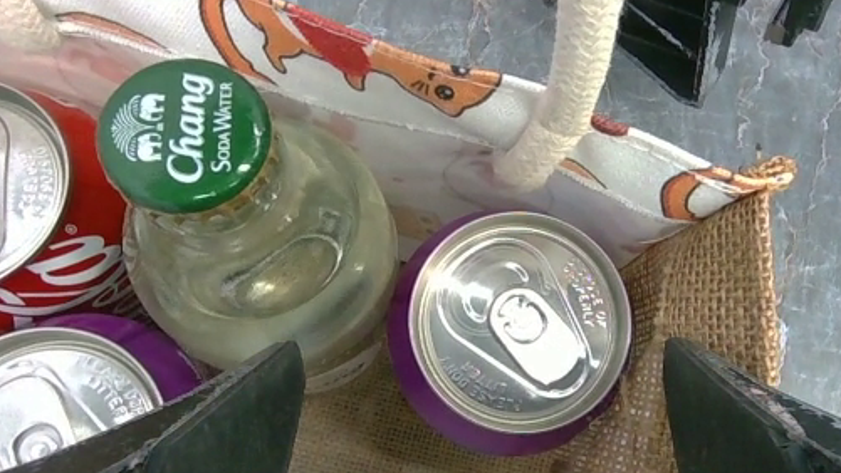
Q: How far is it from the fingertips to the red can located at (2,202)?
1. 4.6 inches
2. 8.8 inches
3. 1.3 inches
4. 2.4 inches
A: 1
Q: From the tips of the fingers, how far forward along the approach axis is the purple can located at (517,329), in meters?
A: 0.009 meters.
